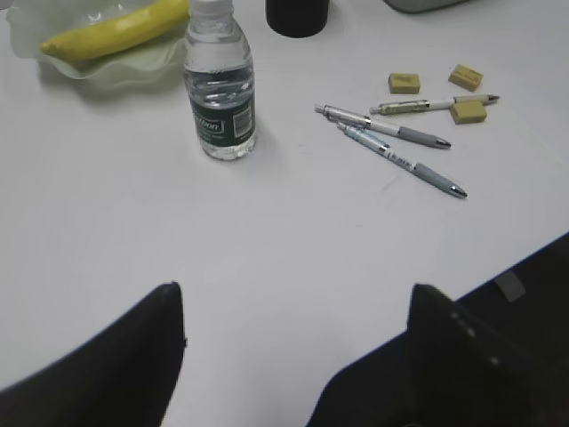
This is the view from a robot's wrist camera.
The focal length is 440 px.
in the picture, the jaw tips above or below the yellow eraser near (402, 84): Below
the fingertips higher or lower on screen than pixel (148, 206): Lower
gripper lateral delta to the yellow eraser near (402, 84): 0.128 metres right
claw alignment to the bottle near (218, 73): 0.056 metres left; 0.039 metres up
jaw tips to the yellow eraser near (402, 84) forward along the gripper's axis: 0.408 metres
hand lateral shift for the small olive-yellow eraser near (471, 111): 0.198 metres right
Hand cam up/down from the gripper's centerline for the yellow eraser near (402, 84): Up
